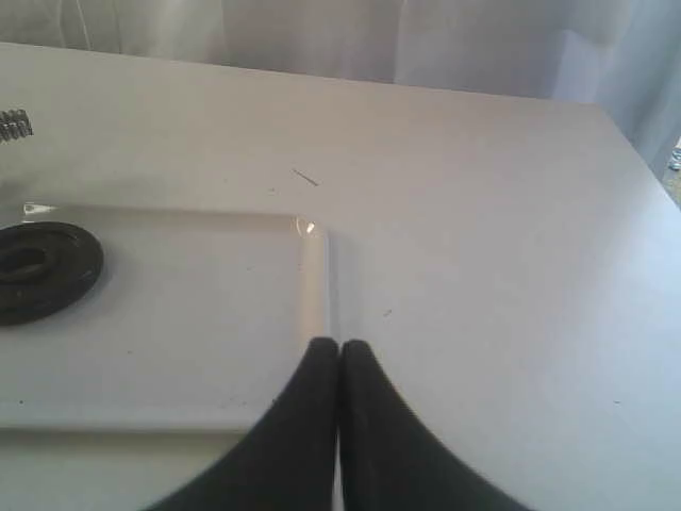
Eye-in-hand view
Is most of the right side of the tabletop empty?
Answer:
Yes, the right side of the tabletop is mostly bare.
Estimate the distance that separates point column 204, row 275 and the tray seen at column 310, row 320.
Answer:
about 8.6 cm
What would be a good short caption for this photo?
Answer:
Gripper over a pale tabletop and tray
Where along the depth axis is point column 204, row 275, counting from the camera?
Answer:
about 36.6 cm
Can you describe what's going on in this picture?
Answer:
A dark gripper reaches in from the bottom over a pale, mostly bare tabletop. On the left there is a shallow, light-coloured tray with a round black object on it, and a small ridged metallic item shows at the left edge. Greyish, sheet-like material hangs behind the table.
